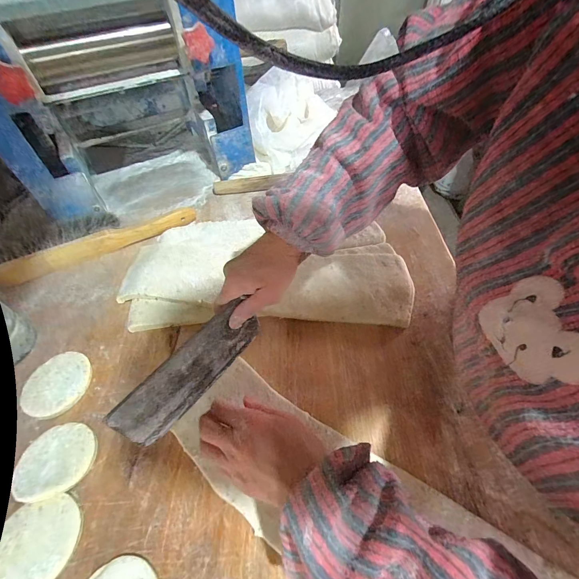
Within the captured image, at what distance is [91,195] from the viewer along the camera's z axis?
1.844ft

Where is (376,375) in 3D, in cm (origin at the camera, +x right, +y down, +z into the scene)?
(10.7, 10.6, 39.0)

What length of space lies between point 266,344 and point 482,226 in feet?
0.94

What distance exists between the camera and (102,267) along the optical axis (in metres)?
0.52

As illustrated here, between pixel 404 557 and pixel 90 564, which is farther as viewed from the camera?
pixel 90 564

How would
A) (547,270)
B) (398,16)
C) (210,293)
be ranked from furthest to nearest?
1. (398,16)
2. (210,293)
3. (547,270)

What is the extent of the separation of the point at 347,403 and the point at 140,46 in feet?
1.97

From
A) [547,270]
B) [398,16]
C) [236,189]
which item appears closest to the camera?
[547,270]

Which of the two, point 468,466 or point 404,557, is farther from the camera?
point 468,466

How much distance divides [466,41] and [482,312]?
0.20 m

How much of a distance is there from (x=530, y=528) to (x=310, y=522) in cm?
24.4

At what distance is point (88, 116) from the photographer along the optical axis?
2.114 feet

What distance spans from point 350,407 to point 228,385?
0.15 meters

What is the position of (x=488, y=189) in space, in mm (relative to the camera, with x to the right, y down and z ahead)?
(143, -72, 226)

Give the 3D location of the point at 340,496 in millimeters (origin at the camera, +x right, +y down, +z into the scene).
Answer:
(34, 137, 208)

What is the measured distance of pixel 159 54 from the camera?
0.50 metres

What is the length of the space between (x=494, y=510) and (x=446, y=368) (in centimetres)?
14.5

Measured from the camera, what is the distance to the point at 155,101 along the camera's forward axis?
0.69 meters

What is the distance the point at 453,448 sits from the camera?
339mm

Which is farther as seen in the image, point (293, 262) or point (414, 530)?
point (293, 262)

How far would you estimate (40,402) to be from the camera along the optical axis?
1.213ft

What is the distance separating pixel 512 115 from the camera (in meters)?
0.20

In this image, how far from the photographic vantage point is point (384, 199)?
13.81 inches
